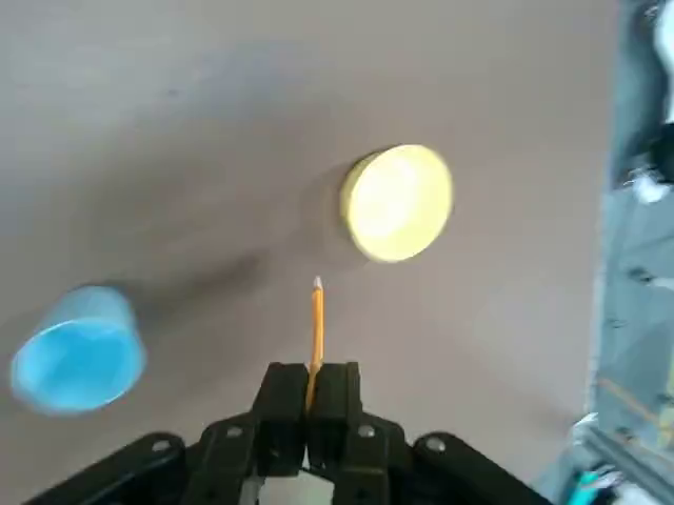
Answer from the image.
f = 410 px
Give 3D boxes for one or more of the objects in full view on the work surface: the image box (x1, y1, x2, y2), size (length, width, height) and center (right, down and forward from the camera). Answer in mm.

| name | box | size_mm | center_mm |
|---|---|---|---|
| blue cup | [11, 286, 145, 413] | [82, 74, 81] | [-204, 71, 329] |
| yellow cup | [341, 144, 453, 262] | [120, 116, 43] | [57, -53, 433] |

